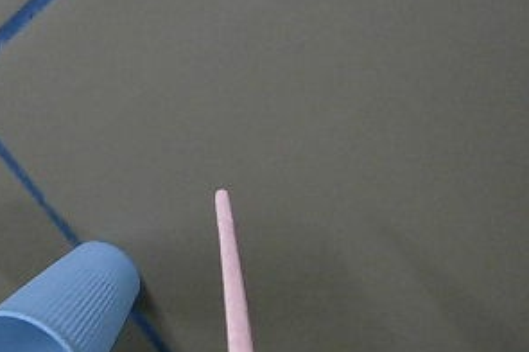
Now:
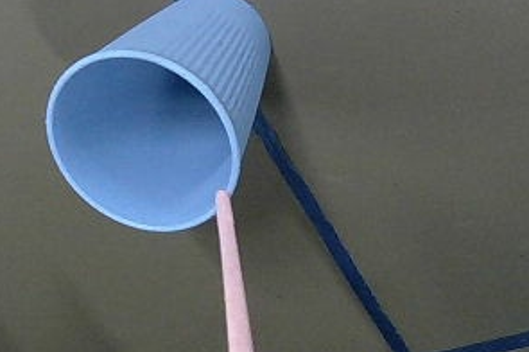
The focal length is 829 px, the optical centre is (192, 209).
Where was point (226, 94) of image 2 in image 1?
[80, 338]
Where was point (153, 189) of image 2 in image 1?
out of view
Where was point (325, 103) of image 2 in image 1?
[182, 312]
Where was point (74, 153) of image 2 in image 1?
out of view
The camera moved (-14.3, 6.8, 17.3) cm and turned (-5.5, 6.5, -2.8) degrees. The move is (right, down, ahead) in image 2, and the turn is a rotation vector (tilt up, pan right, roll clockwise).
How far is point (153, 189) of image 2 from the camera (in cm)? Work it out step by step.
In image 1: out of view, so can't triangulate
Depth ≈ 37.6 cm
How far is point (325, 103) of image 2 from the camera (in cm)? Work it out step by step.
In image 1: (182, 312)
Lens distortion: small
With the camera's turn undone = (182, 312) rotated by (5.5, -6.5, 2.8) degrees = (85, 229)
Disparity in x = 85 - 325 = -240 px
Pixels from centre = 85 - 192 = -107 px
Depth = (focal length × move right - pixels from centre × move ahead) / disparity = (829 × (-14.3) - (-107) × 17.3) / (-240) = (-11854.7 - (-1851.1)) / (-240) = -10003.6 / (-240) = 41.7 cm
